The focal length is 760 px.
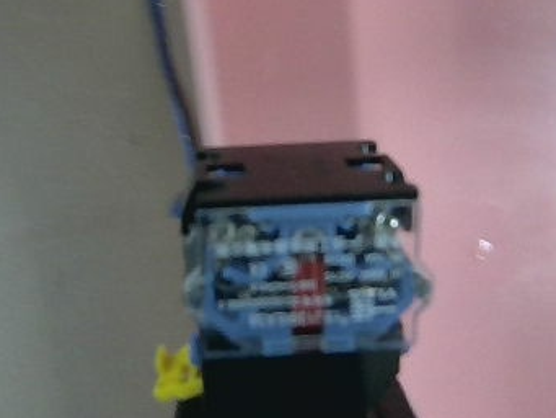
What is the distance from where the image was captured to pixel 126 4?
0.293m

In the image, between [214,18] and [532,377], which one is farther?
[532,377]

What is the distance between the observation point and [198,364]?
5.02 inches

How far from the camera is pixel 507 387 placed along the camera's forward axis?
37.7cm

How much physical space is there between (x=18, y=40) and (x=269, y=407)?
22.0cm

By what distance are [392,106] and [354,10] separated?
0.044 m

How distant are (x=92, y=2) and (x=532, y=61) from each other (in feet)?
0.608

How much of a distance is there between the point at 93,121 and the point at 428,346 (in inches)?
7.29

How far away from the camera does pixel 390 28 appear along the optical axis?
0.310 metres

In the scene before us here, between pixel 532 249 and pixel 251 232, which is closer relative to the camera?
pixel 251 232

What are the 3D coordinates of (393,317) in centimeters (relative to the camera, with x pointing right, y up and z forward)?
(1.8, -1.7, 12.1)

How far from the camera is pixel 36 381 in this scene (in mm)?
342

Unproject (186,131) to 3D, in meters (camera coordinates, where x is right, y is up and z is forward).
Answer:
(-0.038, 0.032, 0.313)

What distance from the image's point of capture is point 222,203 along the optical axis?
121mm

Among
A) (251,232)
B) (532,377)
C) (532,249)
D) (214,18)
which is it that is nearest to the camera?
(251,232)

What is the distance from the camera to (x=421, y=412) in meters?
0.375

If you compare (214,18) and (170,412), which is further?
(170,412)

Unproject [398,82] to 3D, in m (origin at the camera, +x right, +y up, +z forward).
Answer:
(0.050, 0.053, 0.318)

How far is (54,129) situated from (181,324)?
0.104 m

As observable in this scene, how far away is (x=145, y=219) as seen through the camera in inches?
12.76

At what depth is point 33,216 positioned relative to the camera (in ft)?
1.038

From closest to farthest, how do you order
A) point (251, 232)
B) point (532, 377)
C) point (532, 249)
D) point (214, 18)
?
point (251, 232), point (214, 18), point (532, 249), point (532, 377)

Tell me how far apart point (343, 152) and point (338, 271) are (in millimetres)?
30
